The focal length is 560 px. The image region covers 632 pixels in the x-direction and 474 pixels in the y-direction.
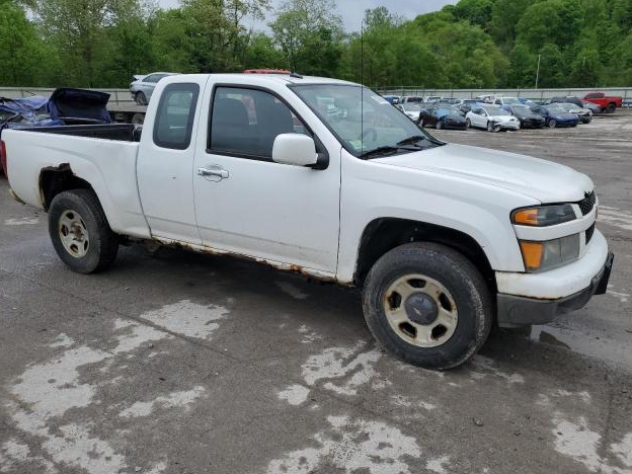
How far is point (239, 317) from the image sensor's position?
4.52 meters

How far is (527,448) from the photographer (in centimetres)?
288

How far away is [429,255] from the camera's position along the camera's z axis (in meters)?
3.47

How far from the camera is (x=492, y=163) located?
3.88 metres

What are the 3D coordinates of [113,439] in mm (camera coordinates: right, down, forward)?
(-1067, 1067, 2940)

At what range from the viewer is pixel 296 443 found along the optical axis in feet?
9.56

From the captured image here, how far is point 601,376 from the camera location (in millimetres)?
3632

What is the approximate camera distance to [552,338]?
418cm

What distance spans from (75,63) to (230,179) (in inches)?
2009

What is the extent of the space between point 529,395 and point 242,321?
2.17 m

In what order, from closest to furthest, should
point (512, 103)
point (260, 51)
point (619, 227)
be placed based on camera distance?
point (619, 227), point (512, 103), point (260, 51)

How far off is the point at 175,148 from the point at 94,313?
59.4 inches

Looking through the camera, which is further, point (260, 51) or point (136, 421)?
point (260, 51)

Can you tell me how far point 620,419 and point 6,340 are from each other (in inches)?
162

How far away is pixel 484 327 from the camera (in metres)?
3.40

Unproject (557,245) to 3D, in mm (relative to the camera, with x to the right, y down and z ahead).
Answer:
(1426, 51, 3298)

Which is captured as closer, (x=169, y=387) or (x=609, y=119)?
(x=169, y=387)

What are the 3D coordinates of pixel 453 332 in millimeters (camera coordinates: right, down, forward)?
(862, 601, 3506)

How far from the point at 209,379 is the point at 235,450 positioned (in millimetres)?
767

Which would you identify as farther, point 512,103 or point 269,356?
point 512,103

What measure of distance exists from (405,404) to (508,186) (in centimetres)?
142

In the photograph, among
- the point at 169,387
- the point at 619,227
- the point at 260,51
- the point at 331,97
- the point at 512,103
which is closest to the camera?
the point at 169,387

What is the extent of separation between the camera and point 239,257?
442 cm
